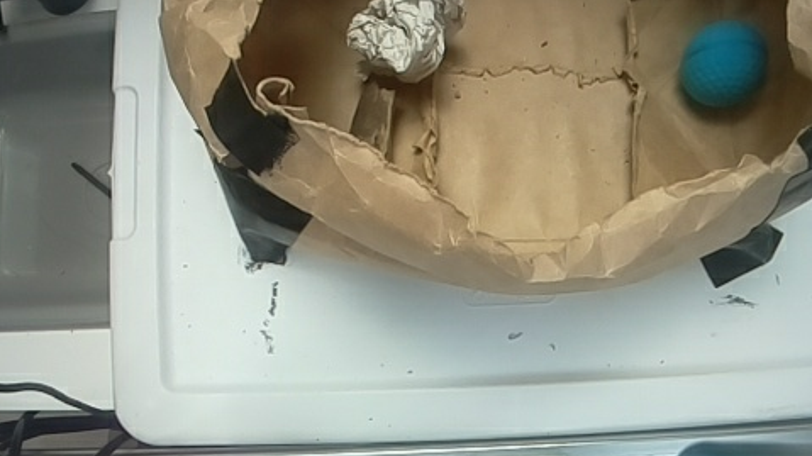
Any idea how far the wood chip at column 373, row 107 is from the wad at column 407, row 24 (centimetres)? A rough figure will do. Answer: 4 cm
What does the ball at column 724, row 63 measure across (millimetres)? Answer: 41 mm
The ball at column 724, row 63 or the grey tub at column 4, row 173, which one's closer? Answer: The ball
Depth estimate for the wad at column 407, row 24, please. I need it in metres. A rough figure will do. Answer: 0.25 m
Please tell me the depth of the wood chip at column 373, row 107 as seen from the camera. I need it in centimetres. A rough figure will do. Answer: 27 cm
